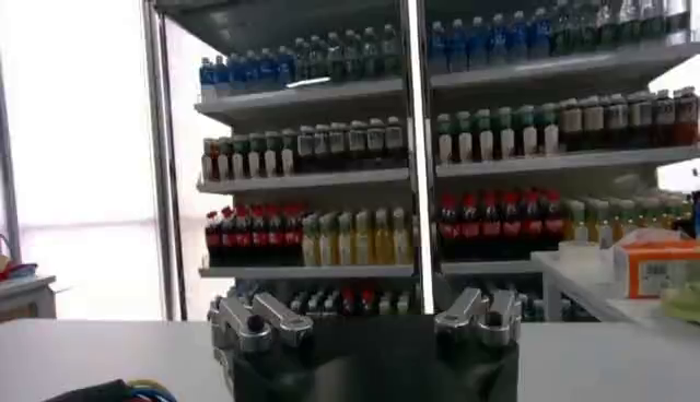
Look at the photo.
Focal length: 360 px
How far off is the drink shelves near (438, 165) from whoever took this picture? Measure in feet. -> 4.2
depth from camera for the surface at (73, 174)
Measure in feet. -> 8.0
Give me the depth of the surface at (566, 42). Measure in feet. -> 4.3
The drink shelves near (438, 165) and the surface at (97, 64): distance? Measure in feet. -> 7.8
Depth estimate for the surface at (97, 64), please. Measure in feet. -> 7.8
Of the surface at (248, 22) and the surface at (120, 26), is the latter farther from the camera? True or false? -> true
